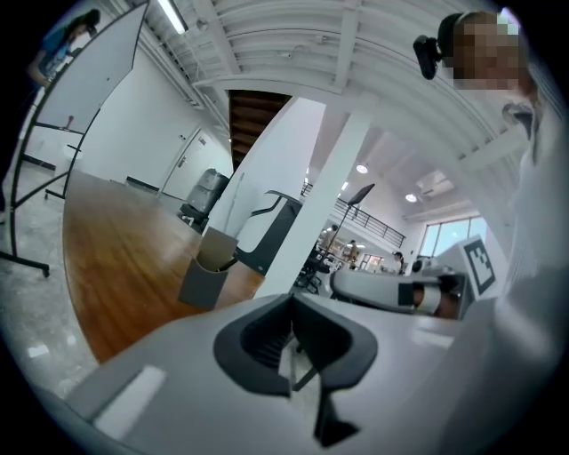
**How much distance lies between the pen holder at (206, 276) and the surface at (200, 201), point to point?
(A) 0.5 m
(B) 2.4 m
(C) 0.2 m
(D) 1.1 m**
(B)

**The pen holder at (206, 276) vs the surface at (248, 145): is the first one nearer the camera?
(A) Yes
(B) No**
(A)

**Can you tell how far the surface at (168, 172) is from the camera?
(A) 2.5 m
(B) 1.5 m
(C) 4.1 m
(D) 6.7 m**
(A)

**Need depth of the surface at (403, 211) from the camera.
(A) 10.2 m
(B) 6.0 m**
(B)

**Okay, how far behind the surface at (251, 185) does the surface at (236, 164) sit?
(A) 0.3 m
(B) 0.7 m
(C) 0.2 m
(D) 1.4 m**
(D)

